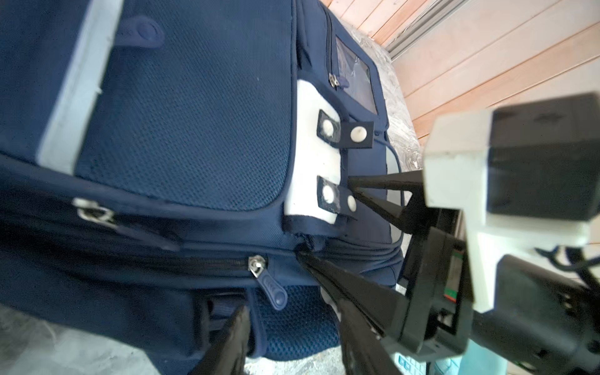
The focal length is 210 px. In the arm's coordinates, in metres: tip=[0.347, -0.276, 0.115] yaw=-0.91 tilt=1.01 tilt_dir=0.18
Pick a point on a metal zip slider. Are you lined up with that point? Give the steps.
Metal zip slider: at (276, 293)
Going straight down, the gripper lands at: (263, 309)
Offset right in the image ~ 0.021 m
Offset up in the image ~ 0.005 m
Image right, in the arm's axes = (cos(yaw), sin(yaw)) = (cos(-0.91), sin(-0.91)) = (0.614, -0.790)
Image up, in the arm's axes = (-sin(yaw), cos(yaw)) = (0.790, 0.614)
Move = offset right * image right + offset up * image up = 0.021 * (0.614, -0.790) + 0.005 * (0.790, 0.614) = (0.017, -0.014) m
New position = tip + move = (0.347, -0.276) + (0.017, -0.014) = (0.364, -0.290) m
Distance to move = sqrt(0.017**2 + (-0.014)**2) = 0.022 m
Lined up (within 0.02 m)? 0.022 >= 0.02, so no
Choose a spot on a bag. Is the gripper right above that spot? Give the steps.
Bag: at (194, 121)
Going straight down, the gripper lands at: (263, 309)
Offset right in the image ~ -0.050 m
Offset up in the image ~ 0.087 m
Image right, in the arm's axes = (cos(yaw), sin(yaw)) = (cos(-0.91), sin(-0.91)) = (0.614, -0.790)
Image up, in the arm's axes = (-sin(yaw), cos(yaw)) = (0.790, 0.614)
Move = offset right * image right + offset up * image up = -0.050 * (0.614, -0.790) + 0.087 * (0.790, 0.614) = (0.038, 0.093) m
New position = tip + move = (0.347, -0.276) + (0.038, 0.093) = (0.385, -0.183) m
Distance to move = sqrt(0.038**2 + 0.093**2) = 0.100 m
Lined up (within 0.02 m)? 0.100 >= 0.02, so no
